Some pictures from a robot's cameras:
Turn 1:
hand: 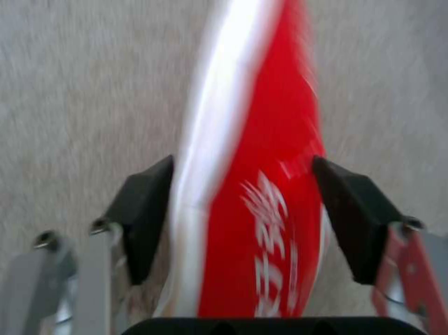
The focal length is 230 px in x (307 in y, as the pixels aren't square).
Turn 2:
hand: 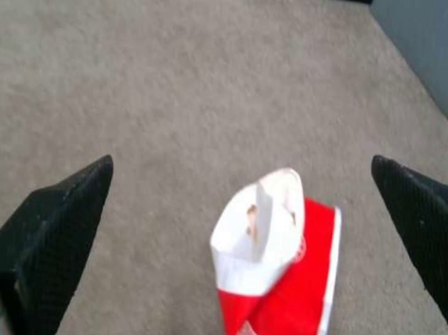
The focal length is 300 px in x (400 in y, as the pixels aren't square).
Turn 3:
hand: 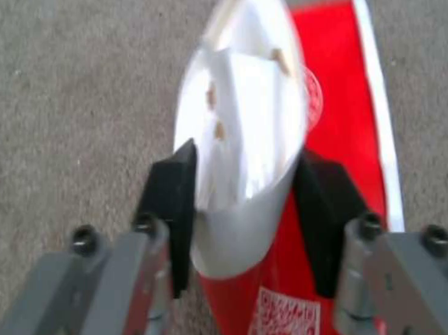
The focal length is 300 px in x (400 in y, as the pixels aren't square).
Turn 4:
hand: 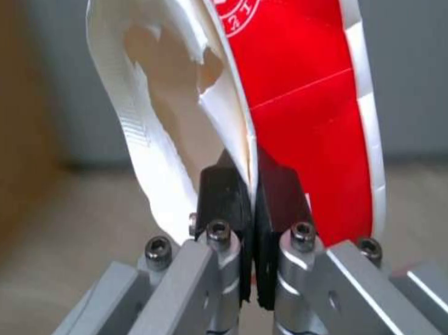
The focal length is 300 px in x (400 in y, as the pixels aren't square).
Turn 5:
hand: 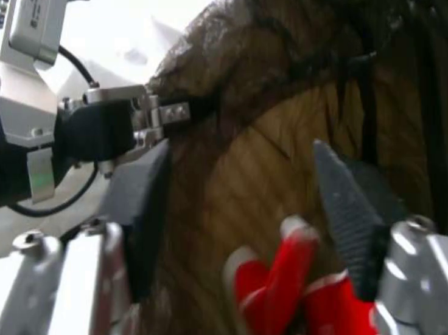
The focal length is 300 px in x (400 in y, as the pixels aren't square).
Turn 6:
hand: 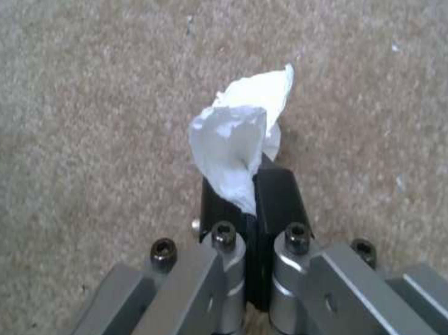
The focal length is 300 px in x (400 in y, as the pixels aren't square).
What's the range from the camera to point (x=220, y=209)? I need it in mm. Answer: 109
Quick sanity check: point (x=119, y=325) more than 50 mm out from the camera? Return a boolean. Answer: true
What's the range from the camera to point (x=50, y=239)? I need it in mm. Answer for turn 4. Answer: 482
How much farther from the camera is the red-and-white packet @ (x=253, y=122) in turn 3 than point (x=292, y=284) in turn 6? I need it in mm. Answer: 26
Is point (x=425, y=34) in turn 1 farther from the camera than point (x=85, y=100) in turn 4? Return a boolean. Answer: false
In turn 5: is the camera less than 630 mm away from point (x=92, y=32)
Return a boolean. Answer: true
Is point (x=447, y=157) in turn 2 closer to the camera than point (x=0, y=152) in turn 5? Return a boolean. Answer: false
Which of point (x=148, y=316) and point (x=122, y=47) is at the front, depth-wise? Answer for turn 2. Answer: point (x=148, y=316)
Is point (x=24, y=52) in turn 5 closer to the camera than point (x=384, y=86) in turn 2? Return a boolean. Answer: true
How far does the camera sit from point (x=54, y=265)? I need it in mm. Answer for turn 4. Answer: 439
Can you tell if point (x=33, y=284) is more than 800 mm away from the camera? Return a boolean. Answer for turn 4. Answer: false
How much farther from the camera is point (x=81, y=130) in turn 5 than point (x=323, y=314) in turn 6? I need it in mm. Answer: 171
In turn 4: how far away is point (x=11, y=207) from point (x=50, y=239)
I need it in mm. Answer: 112
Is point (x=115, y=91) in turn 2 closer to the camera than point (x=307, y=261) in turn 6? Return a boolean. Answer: false
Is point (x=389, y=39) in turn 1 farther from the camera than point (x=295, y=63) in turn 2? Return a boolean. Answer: false
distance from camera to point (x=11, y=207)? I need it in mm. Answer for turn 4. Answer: 524
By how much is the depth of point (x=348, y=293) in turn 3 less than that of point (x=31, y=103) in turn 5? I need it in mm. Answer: 143
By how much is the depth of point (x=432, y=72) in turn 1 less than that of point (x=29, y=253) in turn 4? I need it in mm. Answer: 261
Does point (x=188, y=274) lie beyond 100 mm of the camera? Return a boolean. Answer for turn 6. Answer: false
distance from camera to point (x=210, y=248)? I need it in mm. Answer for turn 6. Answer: 85
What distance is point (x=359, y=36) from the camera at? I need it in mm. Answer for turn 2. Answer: 481
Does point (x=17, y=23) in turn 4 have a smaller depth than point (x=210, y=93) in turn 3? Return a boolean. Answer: false
